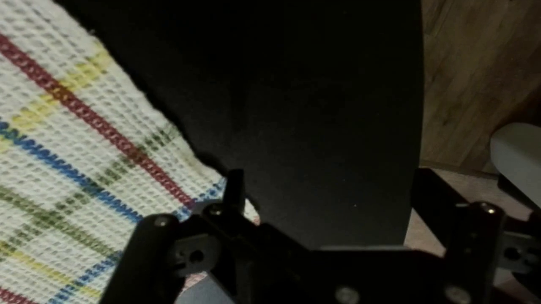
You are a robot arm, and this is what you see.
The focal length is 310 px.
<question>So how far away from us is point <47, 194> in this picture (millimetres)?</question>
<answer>155 millimeters.</answer>
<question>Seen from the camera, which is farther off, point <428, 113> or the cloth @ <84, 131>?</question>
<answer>Point <428, 113>.</answer>
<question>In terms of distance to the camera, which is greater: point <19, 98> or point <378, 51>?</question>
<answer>Point <378, 51>.</answer>
